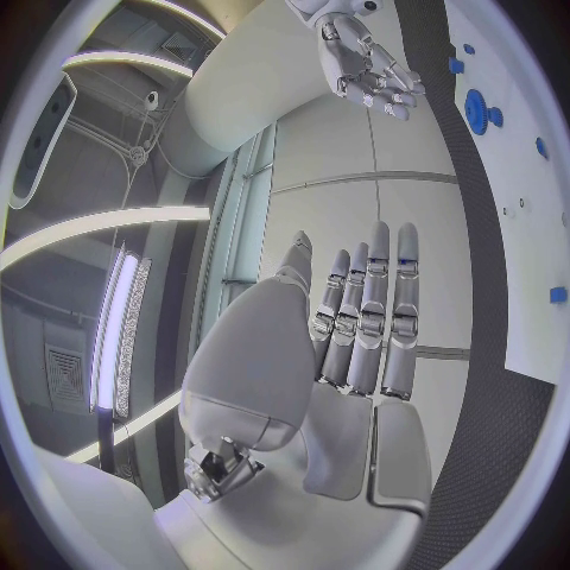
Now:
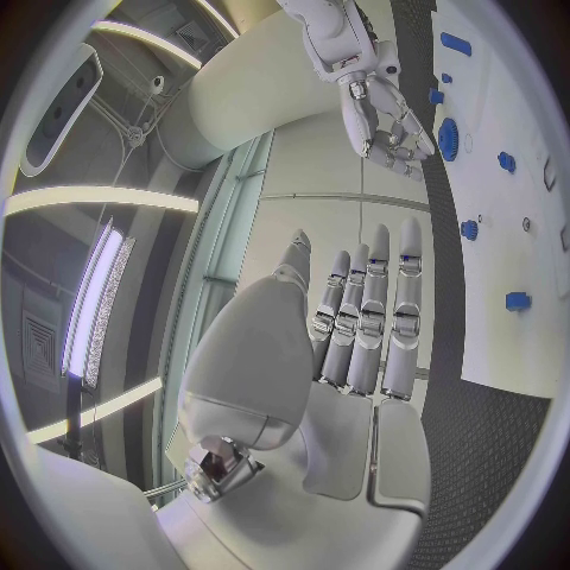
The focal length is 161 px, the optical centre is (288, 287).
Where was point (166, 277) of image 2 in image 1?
[186, 287]
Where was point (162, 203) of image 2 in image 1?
[173, 216]
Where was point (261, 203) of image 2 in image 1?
[273, 198]
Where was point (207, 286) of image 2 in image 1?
[226, 289]
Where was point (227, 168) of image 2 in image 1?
[233, 169]
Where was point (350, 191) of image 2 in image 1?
[364, 171]
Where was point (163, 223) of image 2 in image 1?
[176, 236]
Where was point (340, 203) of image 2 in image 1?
[354, 185]
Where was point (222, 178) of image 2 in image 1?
[230, 180]
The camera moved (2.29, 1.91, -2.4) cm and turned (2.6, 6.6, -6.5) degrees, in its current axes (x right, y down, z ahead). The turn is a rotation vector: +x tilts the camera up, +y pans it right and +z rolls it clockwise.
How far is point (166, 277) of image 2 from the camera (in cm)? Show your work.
Match in image 1: (186, 287)
Lens distortion: too large to triangulate
Depth by eye ≈ 156.0 cm
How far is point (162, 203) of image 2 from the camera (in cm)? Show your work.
Match in image 1: (173, 216)
Lens distortion: too large to triangulate
Depth by eye ≈ 103.8 cm
